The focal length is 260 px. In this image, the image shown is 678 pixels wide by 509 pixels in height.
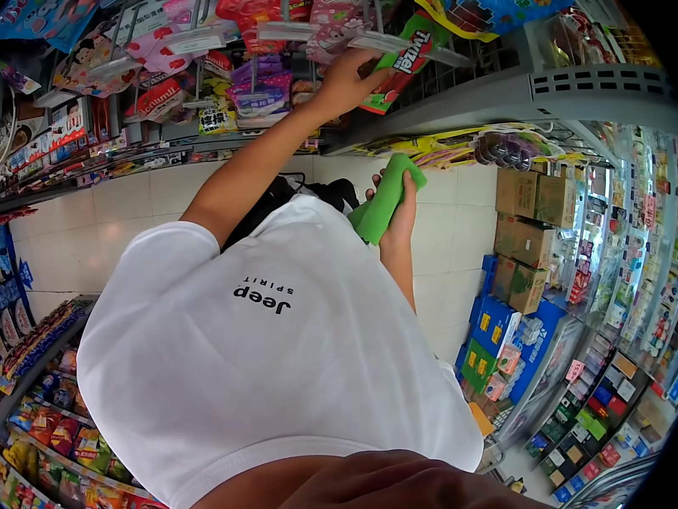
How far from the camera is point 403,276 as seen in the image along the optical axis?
458 millimetres

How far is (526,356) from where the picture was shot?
154.2 centimetres

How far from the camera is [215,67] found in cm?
42.4

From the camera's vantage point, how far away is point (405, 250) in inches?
17.65

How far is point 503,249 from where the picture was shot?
1694 mm

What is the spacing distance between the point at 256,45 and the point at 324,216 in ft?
1.05

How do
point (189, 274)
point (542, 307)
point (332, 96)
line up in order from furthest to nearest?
1. point (542, 307)
2. point (332, 96)
3. point (189, 274)

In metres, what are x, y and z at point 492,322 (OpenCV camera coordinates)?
(1.218, 0.523, 1.735)

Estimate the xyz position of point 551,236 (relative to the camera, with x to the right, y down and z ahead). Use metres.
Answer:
(1.547, -0.131, 1.411)

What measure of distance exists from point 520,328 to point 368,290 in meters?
1.90

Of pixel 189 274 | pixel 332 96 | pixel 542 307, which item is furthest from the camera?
pixel 542 307

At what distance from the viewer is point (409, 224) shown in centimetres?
43.3

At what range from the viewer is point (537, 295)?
1448 mm

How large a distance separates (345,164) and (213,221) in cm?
110.8

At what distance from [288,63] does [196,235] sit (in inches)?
20.43

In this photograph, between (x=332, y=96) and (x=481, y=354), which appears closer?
(x=332, y=96)

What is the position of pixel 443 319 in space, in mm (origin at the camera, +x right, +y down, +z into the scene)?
(849, 513, 1923)

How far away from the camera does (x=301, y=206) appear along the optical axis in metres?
0.41

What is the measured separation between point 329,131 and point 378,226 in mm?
529

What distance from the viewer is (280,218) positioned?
39.9 cm

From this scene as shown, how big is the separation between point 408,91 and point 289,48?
307 mm

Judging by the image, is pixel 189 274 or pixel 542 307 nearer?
pixel 189 274
